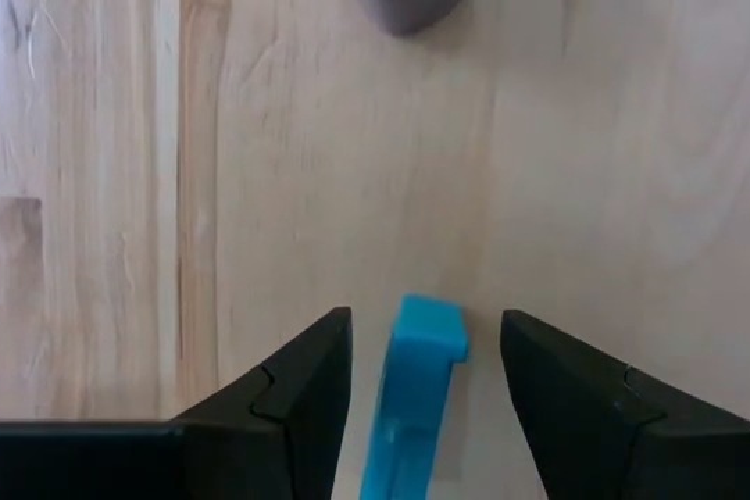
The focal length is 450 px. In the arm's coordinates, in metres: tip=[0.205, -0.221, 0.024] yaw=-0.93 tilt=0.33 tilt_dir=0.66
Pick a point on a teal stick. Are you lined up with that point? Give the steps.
Teal stick: at (413, 403)
Spot straight below the gripper: (424, 332)
Error right in the picture ≈ -0.004 m
Error up in the picture ≈ -0.014 m
Picture right, in the arm's axes = (cos(yaw), sin(yaw)) = (cos(-0.93), sin(-0.93)) = (0.598, -0.802)
Picture up, in the arm's axes = (-sin(yaw), cos(yaw)) = (0.802, 0.598)
Move = error right × picture right + error up × picture up = -0.004 × (0.598, -0.802) + (-0.014) × (0.802, 0.598) = (-0.014, -0.005) m
Goal = tip + move = (0.205, -0.221) + (-0.014, -0.005) = (0.191, -0.226) m
Distance to move = √((-0.014)² + (-0.005)²) = 0.015 m
Lined up (within 0.02 m)? 0.015 < 0.02, so yes
